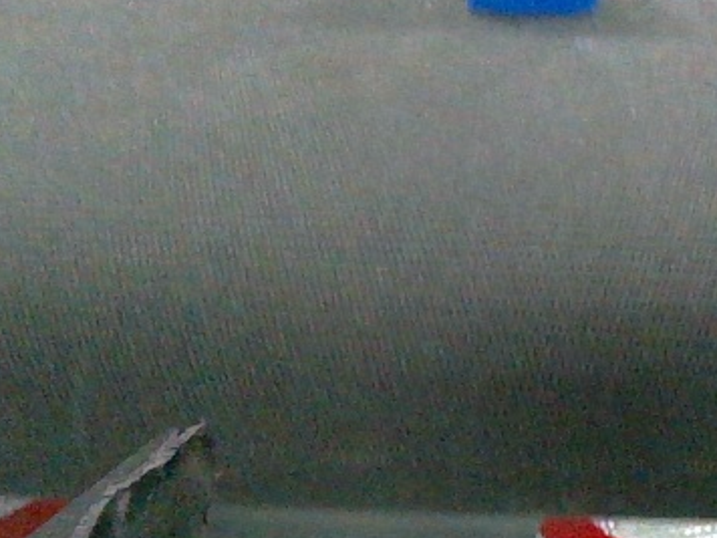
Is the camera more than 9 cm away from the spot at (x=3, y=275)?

Yep

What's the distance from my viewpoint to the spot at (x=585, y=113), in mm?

Roughly 218 mm

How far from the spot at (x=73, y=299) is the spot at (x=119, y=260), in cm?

Roughly 1.2 cm

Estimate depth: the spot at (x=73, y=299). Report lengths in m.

Roughly 0.180 m

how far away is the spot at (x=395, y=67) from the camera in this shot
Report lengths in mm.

Roughly 255 mm

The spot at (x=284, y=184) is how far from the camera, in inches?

Roughly 7.7 in

